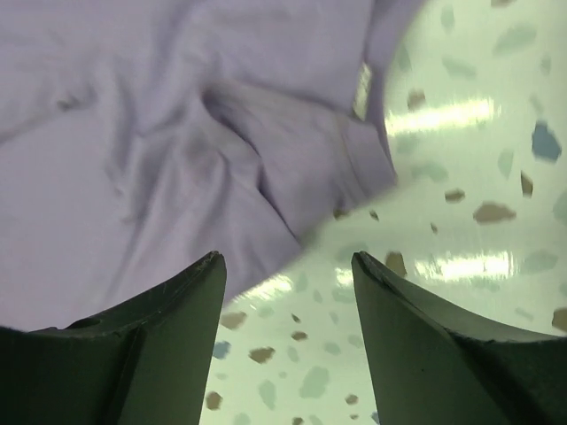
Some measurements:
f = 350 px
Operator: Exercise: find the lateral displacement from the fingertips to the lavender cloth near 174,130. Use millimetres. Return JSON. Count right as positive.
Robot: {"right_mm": -74}
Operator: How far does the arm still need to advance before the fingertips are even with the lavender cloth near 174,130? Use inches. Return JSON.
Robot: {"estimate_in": 4.1}
